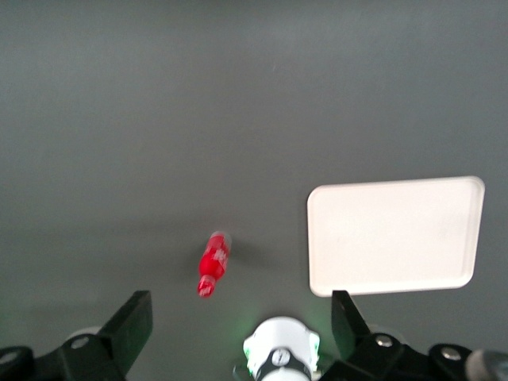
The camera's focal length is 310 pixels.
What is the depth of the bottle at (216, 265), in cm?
58.6
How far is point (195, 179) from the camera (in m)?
0.65
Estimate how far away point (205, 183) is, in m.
0.65
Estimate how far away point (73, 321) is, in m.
0.74
